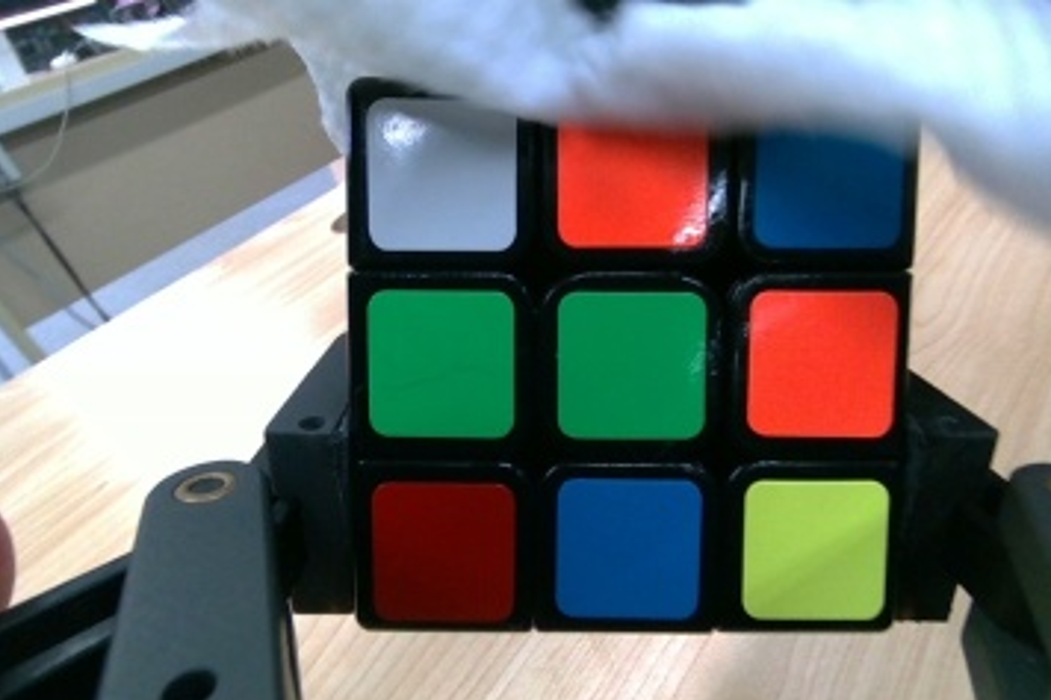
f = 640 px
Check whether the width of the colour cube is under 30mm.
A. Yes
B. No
B
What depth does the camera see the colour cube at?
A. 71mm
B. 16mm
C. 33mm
A
